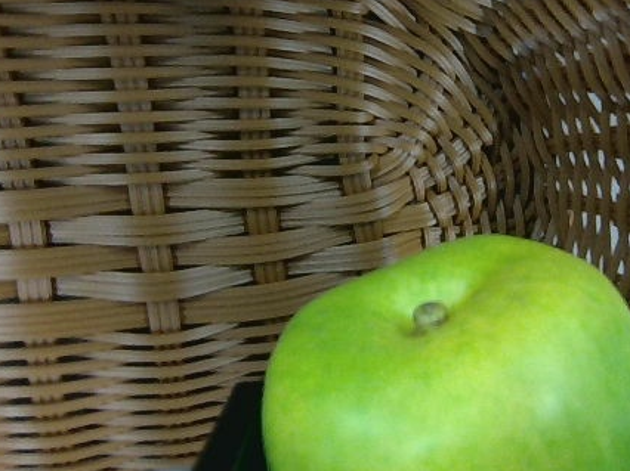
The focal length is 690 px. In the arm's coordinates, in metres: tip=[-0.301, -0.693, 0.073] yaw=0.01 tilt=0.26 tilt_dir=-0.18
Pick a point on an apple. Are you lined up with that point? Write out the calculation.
Apple: at (481, 372)
Going straight down, the gripper lands at: (394, 297)
Gap right in the image ≈ -0.008 m (measured in the arm's xy plane; from this camera angle, the point appears right of the landing spot)
Gap up in the image ≈ 0.025 m (measured in the arm's xy plane; from this camera angle, the point appears below the landing spot)
Image right, in the arm's axes = (cos(yaw), sin(yaw)) = (cos(0.01), sin(0.01)) = (1.000, 0.010)
Image up, in the arm's axes = (-sin(yaw), cos(yaw)) = (-0.010, 1.000)
Move = gap right · image right + gap up · image up = -0.008 · (1.000, 0.010) + 0.025 · (-0.010, 1.000) = (-0.008, 0.025) m
New position = tip + move = (-0.301, -0.693) + (-0.008, 0.025) = (-0.309, -0.668) m
Distance to move = √((-0.008)² + 0.025²) = 0.026 m
Lined up (within 0.02 m)? 0.026 ≥ 0.02, so no
